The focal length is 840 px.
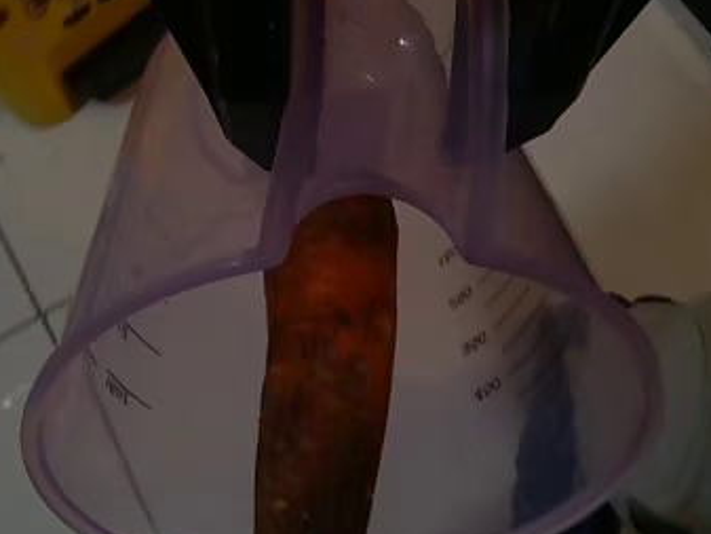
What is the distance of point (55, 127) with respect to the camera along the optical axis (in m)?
0.653

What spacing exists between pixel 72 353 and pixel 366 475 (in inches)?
1.60

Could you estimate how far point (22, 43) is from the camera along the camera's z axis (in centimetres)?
54.2

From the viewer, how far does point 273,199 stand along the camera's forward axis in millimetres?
87

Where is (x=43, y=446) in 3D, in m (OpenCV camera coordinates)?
(-0.046, 0.027, 0.121)

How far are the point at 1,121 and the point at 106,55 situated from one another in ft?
0.347

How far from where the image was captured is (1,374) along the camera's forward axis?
23.70 inches

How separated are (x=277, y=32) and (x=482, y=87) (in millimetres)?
22

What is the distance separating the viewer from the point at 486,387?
15.5 centimetres

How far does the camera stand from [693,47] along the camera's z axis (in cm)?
66.1

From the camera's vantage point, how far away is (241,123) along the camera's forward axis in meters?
0.085

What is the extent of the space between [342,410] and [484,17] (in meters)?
0.050

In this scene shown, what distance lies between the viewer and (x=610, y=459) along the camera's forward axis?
13.4cm

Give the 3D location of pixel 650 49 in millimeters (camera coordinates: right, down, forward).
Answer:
(228, -168, 663)

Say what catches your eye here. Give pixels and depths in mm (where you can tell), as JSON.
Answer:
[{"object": "carrot", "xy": [319, 450], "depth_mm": 105}, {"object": "clear purple measuring cup", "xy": [176, 471]}]
